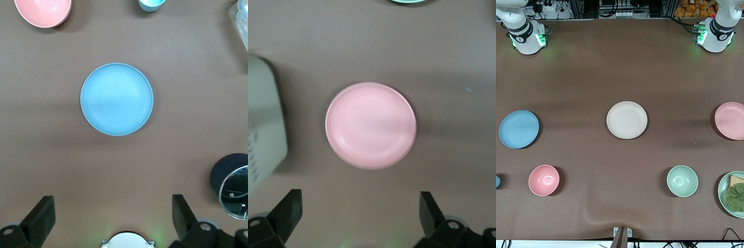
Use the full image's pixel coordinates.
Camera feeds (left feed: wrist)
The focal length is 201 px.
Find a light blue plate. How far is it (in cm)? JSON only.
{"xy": [117, 99], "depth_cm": 56.7}
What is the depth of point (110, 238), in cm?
68.7
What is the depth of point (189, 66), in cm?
53.6
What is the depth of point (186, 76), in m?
0.54
